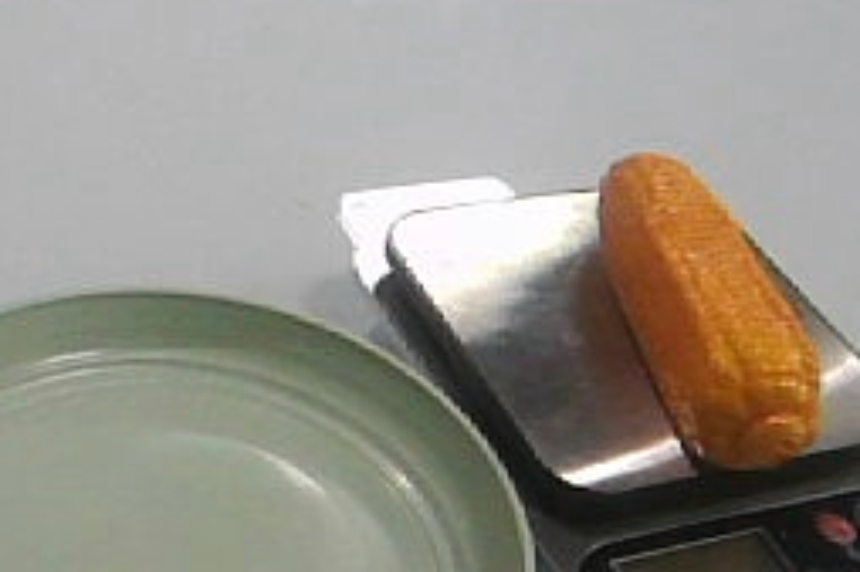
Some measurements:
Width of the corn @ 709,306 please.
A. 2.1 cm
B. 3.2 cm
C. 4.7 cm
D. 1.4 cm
C
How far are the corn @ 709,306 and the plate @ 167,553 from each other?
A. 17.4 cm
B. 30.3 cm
A
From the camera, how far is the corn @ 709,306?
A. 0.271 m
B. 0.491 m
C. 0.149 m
B
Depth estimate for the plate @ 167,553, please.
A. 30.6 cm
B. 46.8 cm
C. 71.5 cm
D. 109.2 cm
B
